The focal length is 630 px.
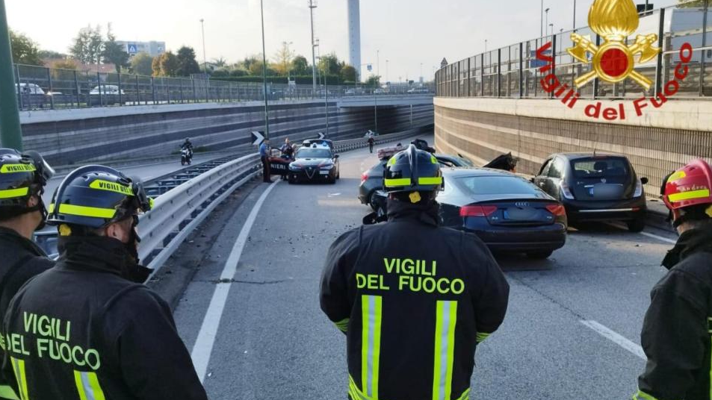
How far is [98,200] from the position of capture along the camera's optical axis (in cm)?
227

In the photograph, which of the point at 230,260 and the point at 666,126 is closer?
the point at 230,260

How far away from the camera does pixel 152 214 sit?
761 cm

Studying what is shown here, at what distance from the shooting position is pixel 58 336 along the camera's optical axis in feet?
6.88

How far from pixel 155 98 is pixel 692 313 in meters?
40.8

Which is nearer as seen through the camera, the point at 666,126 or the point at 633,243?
the point at 633,243

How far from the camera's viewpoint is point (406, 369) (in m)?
2.65

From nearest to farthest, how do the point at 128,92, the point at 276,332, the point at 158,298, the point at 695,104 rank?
the point at 158,298, the point at 276,332, the point at 695,104, the point at 128,92

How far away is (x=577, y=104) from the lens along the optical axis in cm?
1845

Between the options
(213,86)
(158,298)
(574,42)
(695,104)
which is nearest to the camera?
(158,298)

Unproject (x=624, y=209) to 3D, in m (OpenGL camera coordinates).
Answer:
(4.87, -0.17, -11.52)

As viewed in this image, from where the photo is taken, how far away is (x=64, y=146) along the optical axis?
29.8 m

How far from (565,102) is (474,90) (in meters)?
12.2

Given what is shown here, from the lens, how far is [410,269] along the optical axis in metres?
2.66

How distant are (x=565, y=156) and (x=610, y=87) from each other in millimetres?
6343

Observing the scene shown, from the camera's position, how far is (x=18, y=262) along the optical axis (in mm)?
2819

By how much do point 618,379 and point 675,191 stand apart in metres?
2.81

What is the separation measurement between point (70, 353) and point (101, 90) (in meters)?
33.8

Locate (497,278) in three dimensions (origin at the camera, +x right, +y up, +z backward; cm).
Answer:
(61, -34, -273)

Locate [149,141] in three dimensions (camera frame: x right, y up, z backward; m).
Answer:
(-12.83, 3.64, -39.33)

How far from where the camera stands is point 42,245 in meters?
5.41

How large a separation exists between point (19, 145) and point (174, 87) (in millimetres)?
39270

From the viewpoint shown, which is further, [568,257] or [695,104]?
[695,104]
